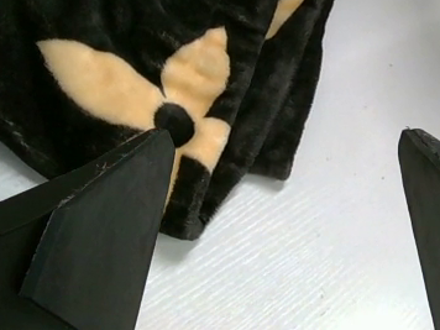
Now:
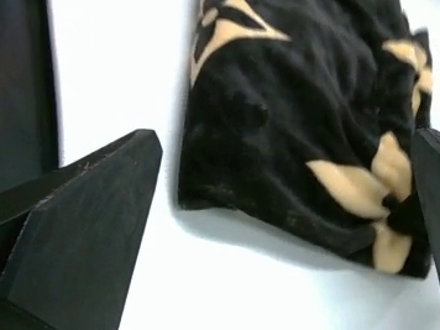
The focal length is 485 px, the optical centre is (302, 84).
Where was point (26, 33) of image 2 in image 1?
out of view
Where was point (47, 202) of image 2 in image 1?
on the gripper
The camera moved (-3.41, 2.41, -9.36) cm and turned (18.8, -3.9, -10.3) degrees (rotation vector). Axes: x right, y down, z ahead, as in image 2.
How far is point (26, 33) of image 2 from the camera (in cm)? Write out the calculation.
Same point in image 1: out of view, so can't triangulate
Depth by eye ≈ 29.7 cm
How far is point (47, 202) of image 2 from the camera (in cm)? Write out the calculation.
Same point in image 1: it moves with the camera, so can't triangulate
Depth by eye ≈ 8.7 cm
